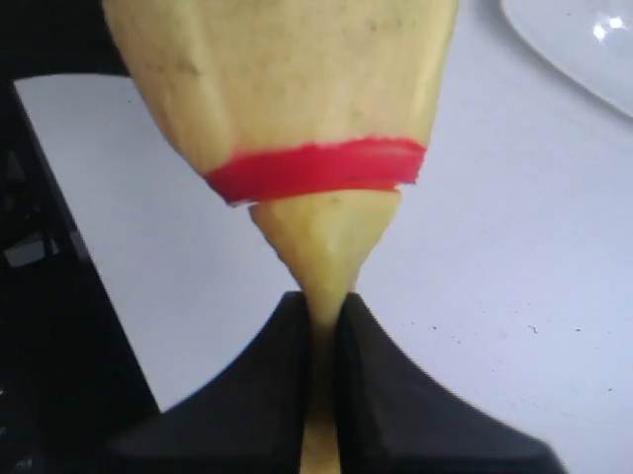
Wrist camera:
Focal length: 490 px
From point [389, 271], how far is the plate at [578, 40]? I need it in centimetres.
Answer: about 18 cm
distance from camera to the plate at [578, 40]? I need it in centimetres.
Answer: about 30 cm
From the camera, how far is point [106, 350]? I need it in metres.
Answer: about 0.43 m
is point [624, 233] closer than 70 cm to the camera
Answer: yes
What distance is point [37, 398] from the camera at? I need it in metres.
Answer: about 0.36 m
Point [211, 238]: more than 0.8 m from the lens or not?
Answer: no
